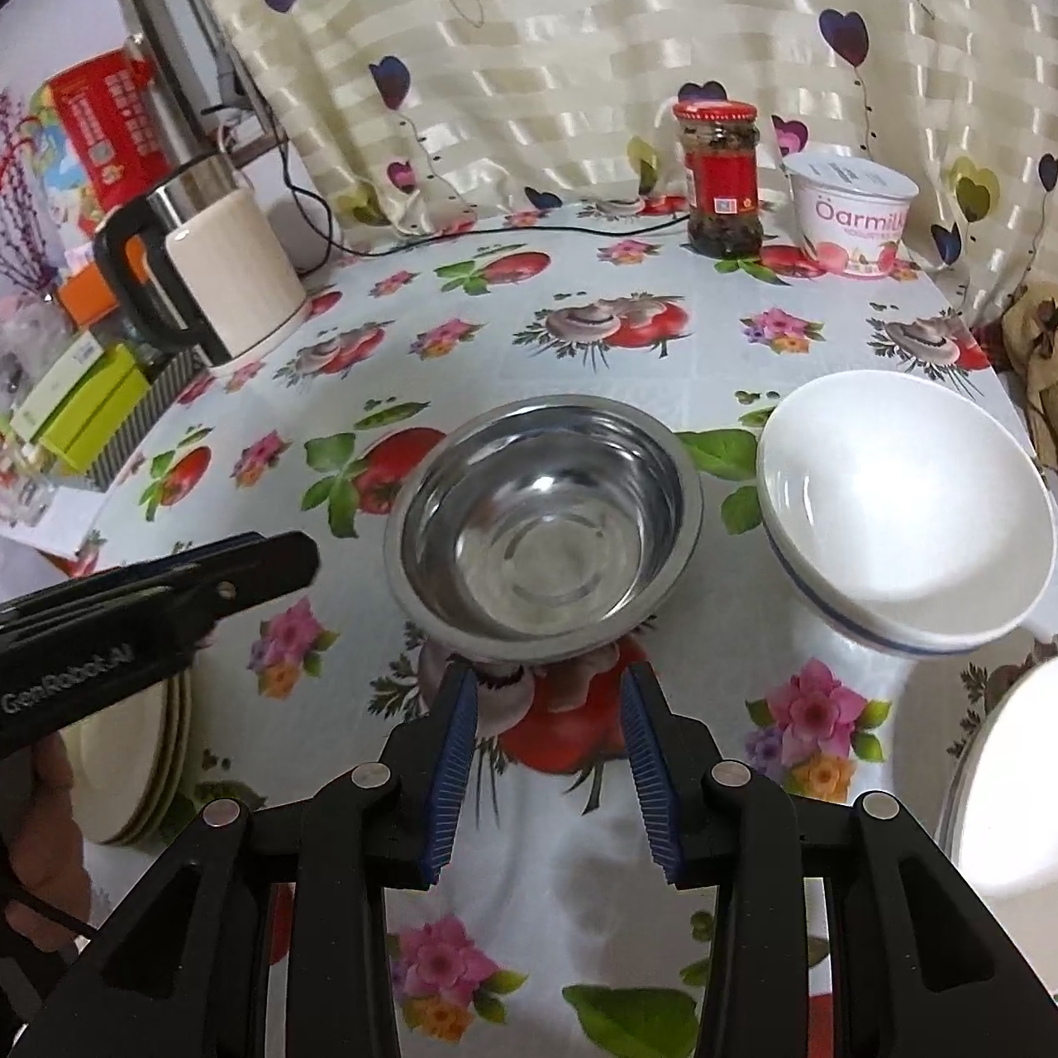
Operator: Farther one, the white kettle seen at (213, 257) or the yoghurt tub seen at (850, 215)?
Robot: the white kettle
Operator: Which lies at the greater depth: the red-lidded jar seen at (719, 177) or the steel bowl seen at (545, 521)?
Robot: the red-lidded jar
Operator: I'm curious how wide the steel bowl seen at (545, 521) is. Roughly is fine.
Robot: 0.12m
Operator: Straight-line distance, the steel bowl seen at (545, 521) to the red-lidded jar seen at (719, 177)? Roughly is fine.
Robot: 0.30m
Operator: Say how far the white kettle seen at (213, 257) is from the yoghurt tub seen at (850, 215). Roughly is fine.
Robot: 0.55m
